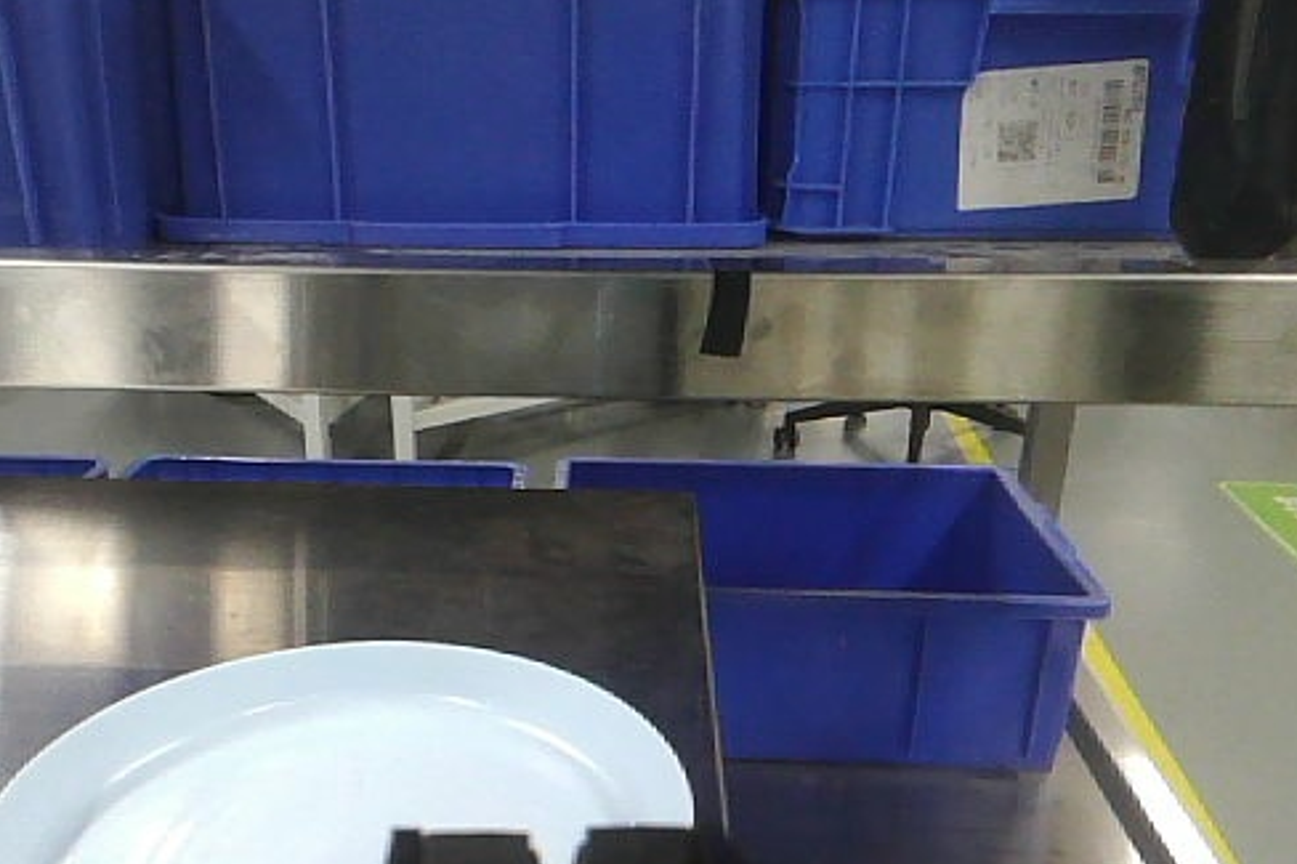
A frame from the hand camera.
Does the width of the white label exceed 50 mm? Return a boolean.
true

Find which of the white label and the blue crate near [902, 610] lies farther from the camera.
Looks like the blue crate.

